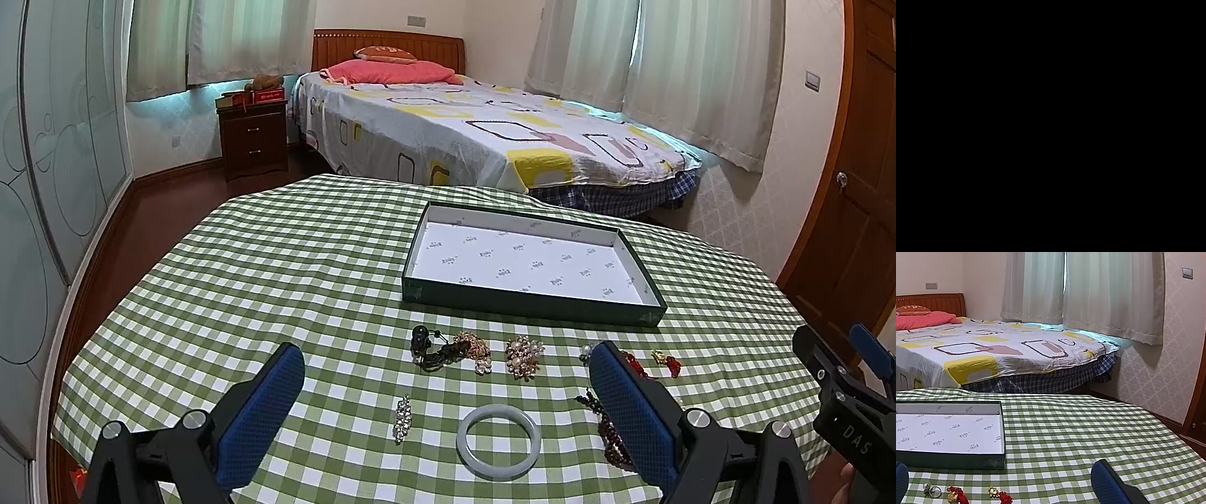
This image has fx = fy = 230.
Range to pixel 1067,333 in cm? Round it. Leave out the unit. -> 181
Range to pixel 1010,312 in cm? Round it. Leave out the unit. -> 232
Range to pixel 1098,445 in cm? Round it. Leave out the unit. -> 46
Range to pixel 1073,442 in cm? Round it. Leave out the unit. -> 46
